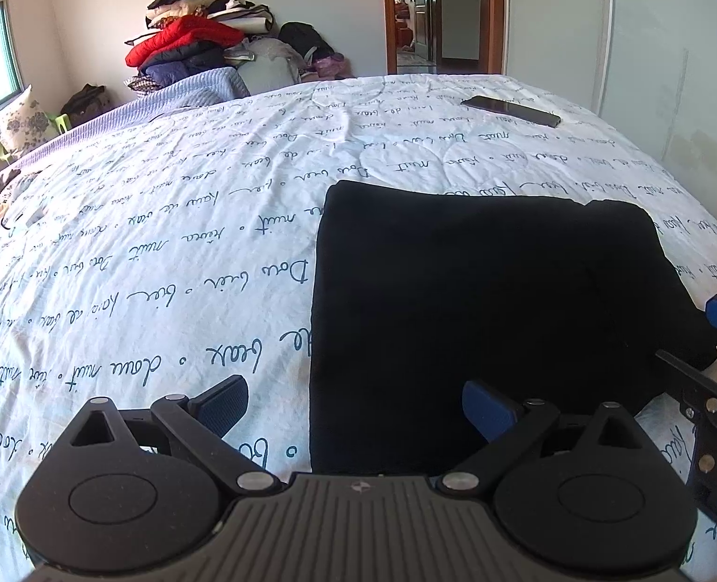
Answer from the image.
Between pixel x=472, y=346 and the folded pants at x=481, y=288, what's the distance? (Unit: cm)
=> ~4.3 cm
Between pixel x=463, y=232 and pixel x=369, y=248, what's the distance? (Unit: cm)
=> ~6.7 cm
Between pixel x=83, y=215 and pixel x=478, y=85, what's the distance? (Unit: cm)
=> ~70.3 cm
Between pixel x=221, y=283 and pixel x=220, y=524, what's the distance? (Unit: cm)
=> ~20.9 cm
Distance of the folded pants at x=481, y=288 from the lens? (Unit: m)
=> ~0.203 m
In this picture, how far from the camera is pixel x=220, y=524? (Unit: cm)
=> ~4.7 cm
